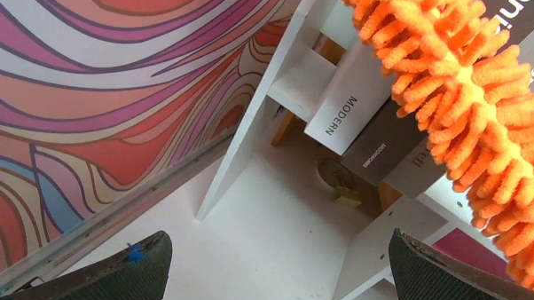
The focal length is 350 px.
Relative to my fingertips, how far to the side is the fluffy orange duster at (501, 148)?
right 12.2 centimeters
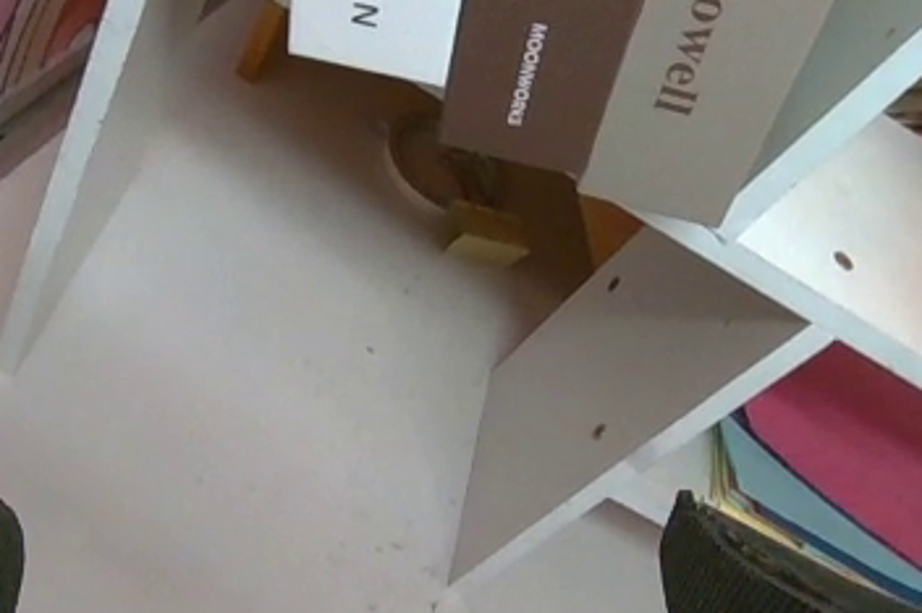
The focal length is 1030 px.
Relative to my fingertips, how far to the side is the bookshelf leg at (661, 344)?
right 13.1 centimeters
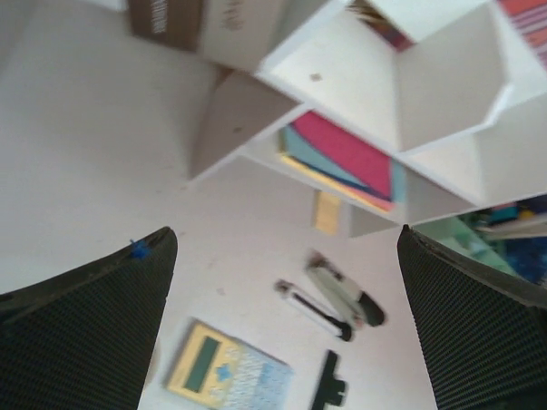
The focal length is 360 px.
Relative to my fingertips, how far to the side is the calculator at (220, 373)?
left 8.2 centimeters
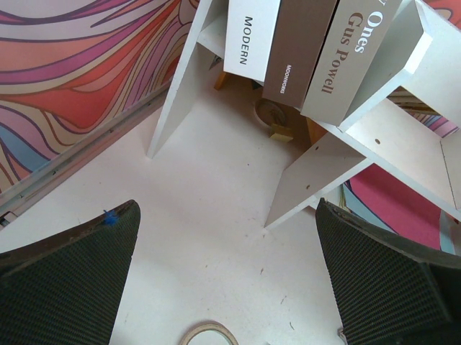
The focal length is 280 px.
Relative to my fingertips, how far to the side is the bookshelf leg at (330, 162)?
right 15.0 centimeters
